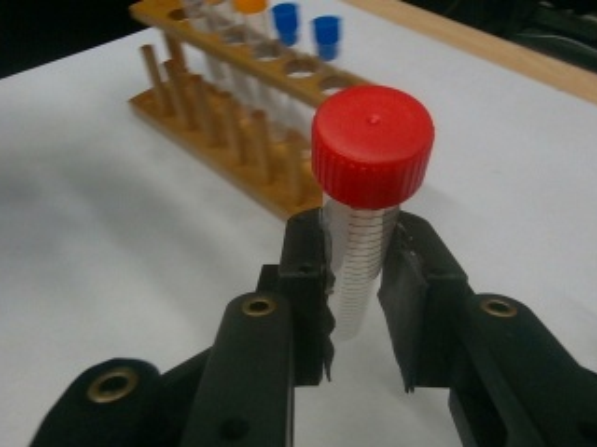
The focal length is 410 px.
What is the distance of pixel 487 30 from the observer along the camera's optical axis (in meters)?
1.45

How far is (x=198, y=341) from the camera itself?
231 mm

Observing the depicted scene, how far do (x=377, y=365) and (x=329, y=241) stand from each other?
0.16 m

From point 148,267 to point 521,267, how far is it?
0.790 ft

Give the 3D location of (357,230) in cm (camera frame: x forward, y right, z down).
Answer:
(7.3, 1.1, 0.1)

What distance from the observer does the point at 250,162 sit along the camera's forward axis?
0.30m

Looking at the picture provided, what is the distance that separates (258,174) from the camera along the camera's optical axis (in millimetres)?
297

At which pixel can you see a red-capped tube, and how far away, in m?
[366, 200], 0.059 m

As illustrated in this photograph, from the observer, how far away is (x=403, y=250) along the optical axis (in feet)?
0.27

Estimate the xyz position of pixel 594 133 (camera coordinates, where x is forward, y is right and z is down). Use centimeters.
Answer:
(33.6, 25.5, -7.8)

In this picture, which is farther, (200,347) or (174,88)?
(174,88)

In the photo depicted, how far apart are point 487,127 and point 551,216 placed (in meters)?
0.10

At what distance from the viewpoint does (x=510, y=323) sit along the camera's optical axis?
0.209 feet

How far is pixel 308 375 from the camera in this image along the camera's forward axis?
7.8cm

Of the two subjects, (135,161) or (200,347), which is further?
(135,161)

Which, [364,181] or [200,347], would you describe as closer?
[364,181]

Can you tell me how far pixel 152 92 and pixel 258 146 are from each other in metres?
0.16

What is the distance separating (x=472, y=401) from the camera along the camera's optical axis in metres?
0.07
